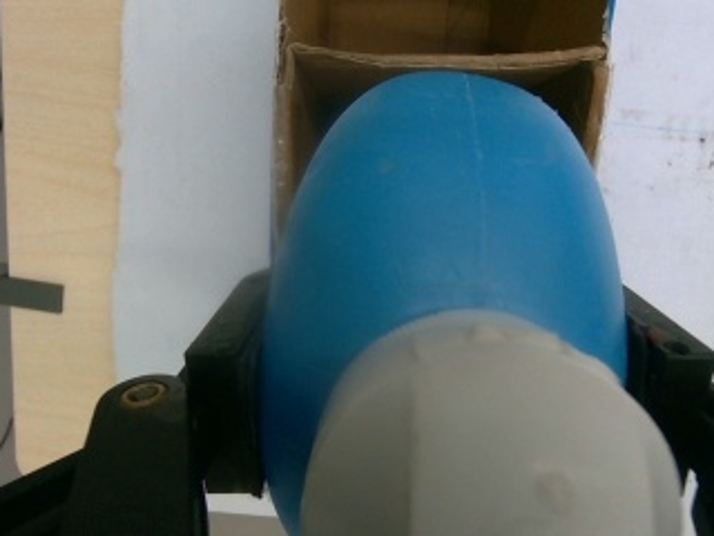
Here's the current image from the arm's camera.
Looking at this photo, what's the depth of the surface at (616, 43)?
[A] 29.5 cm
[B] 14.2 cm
A
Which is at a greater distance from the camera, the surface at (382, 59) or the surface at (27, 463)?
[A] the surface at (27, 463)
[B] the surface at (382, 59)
A
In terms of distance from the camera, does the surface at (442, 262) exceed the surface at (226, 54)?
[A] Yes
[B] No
B
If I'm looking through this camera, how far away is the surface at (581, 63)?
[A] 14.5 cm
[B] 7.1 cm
A
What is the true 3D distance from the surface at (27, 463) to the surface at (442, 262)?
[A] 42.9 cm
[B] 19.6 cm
A
